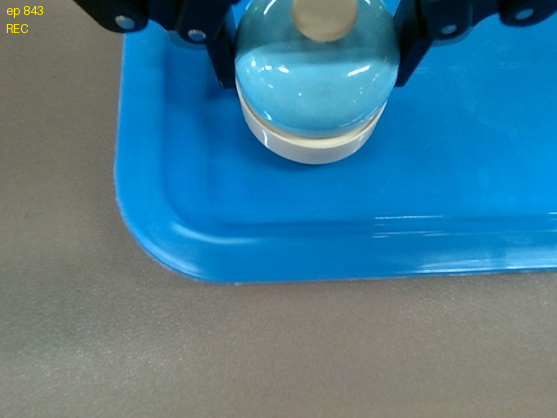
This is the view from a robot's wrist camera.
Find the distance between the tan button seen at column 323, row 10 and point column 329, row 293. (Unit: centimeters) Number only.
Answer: 9.9
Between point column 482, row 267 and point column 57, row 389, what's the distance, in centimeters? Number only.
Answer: 15.2
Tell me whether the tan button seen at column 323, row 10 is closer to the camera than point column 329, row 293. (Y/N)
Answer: Y
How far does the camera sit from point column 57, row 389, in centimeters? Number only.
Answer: 13.4
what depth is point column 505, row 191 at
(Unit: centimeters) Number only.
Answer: 15.7
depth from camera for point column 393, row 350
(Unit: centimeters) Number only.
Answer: 14.2
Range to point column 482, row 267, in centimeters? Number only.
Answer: 11.9
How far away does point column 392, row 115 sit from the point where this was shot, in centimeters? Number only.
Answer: 16.3
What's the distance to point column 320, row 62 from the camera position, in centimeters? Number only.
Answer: 11.4
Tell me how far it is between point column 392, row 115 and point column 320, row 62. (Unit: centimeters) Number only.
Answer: 6.1
